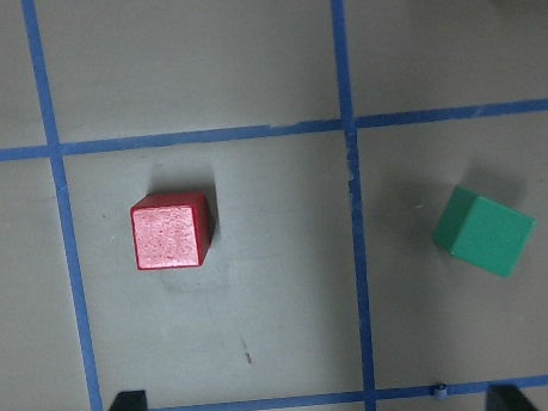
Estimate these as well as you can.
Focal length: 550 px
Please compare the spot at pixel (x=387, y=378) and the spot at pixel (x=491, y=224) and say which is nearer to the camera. The spot at pixel (x=491, y=224)
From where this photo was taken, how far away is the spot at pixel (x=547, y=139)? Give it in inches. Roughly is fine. 18 inches
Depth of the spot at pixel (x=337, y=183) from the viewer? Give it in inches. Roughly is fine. 18 inches
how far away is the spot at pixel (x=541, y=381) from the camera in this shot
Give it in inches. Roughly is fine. 19 inches
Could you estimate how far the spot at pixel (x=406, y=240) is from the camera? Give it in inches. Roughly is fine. 18 inches
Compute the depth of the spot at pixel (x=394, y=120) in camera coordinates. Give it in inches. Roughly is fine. 17 inches
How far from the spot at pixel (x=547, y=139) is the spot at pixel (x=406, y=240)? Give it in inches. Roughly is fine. 5 inches
